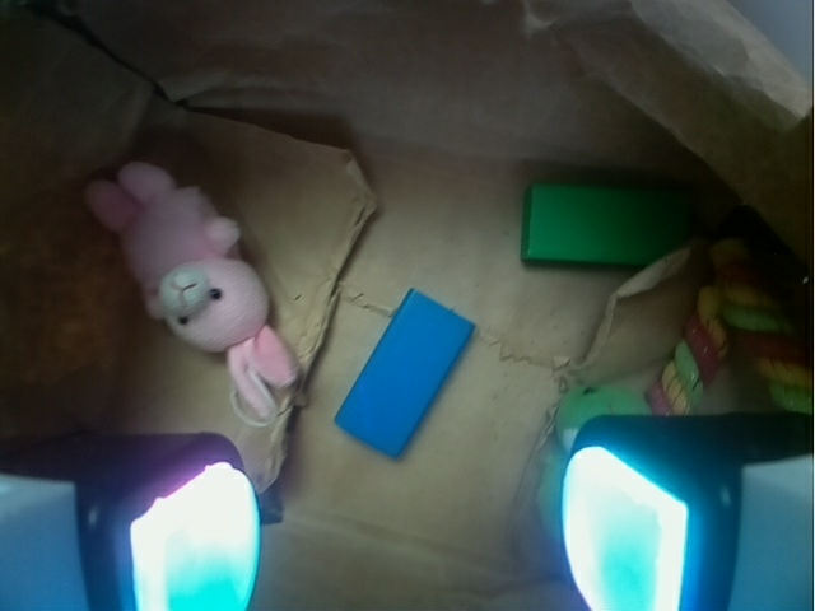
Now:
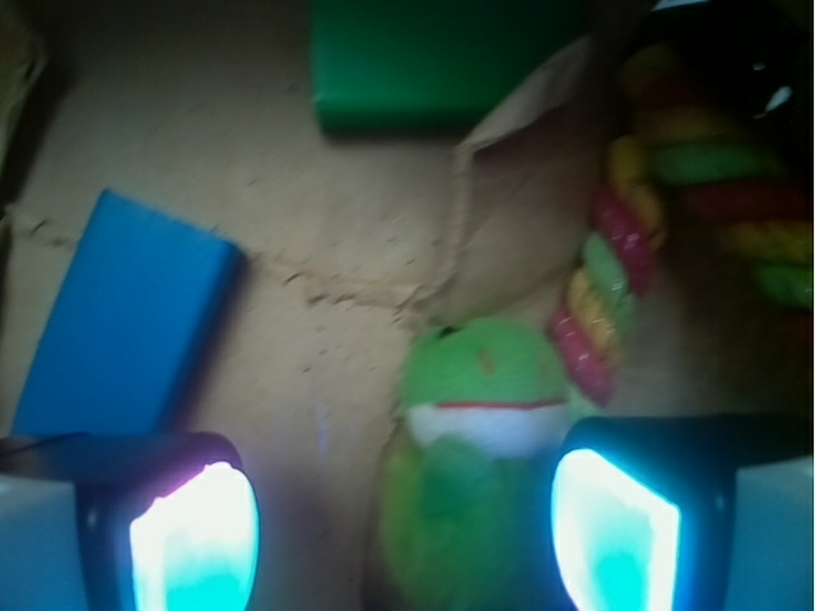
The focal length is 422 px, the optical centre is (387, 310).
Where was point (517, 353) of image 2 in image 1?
[628, 408]
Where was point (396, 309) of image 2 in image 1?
[554, 370]
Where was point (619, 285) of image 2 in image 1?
[695, 376]
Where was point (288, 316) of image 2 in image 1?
[488, 364]
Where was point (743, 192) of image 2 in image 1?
[766, 340]
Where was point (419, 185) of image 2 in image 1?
[576, 297]
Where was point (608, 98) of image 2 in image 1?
[702, 263]
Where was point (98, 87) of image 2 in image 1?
[395, 220]
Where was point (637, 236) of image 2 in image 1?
[709, 348]
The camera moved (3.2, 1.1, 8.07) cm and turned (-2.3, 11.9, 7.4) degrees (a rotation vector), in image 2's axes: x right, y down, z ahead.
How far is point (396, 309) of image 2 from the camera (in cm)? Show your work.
In image 1: (554, 370)
Lens distortion: small
With the camera's turn undone = (554, 370) rotated by (2.3, -11.9, -7.4) degrees = (464, 335)
Disparity in x = 464 - 396 = 68 px
Pixels from centre = 464 - 387 = 77 px
Depth = (focal length × move right - pixels from centre × move ahead) / disparity = (422 × 3.2 - 77 × 8.07) / 68 = (1350.4 - 621.39) / 68 = 729.01 / 68 = 10.7 cm
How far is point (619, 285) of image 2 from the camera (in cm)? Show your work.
In image 1: (695, 376)
Lens distortion: too large to triangulate
Estimated depth ≈ 9.2 cm
